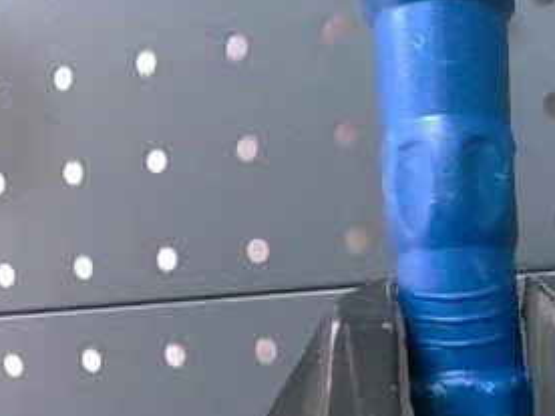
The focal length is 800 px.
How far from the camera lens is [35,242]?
0.758 ft

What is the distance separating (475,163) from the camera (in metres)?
0.096

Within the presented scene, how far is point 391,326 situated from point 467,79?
0.033 metres

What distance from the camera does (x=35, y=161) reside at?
230mm

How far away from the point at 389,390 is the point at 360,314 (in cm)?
1.6

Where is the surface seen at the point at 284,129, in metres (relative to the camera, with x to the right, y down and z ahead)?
(0.002, -0.019, 0.200)

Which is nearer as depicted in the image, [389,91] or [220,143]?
[389,91]

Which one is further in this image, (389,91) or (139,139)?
(139,139)

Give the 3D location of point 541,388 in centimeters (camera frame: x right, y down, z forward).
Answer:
(3.1, 2.1, 8.8)

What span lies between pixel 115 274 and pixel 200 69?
0.195ft

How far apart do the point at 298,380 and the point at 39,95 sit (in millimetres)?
169

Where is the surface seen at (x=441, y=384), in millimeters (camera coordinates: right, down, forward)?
(19, 21, 91)

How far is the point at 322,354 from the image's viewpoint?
8.3 centimetres

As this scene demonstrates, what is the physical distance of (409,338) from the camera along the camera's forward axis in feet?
0.313

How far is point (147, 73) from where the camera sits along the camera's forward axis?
0.215 metres

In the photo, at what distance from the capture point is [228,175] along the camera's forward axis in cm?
20.6

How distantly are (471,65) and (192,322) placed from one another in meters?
0.132

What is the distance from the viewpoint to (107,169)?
0.221 metres

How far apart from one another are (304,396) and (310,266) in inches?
4.73

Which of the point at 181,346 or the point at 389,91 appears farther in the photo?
the point at 181,346

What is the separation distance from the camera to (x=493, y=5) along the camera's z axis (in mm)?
99
